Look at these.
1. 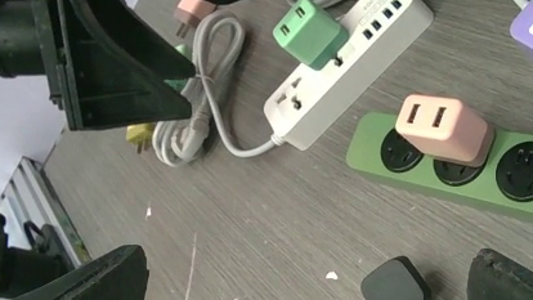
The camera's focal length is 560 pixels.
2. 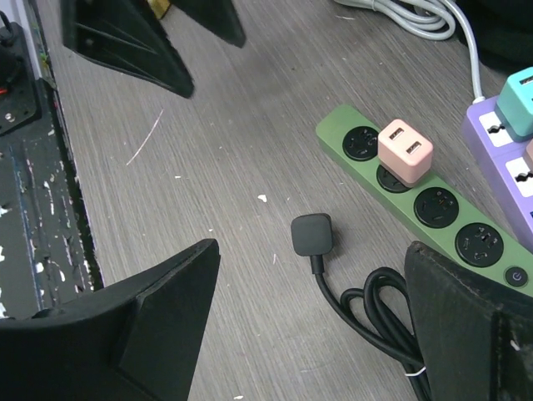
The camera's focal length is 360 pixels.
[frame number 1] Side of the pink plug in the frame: right.
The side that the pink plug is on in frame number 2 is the right.
